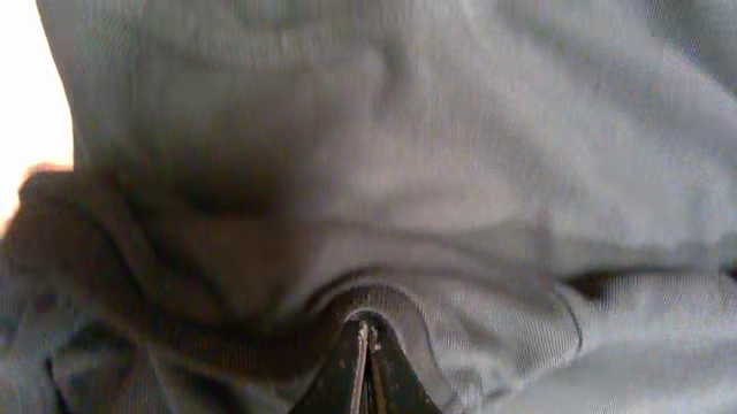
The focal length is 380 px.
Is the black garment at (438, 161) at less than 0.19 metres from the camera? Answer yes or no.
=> yes
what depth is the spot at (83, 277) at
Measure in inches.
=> about 4.1 inches
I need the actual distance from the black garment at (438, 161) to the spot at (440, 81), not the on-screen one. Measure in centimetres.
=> about 2.6 centimetres
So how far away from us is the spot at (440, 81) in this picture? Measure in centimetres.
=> about 12.1 centimetres
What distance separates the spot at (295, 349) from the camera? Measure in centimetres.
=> about 12.0 centimetres
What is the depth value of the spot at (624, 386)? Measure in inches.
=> about 6.4 inches
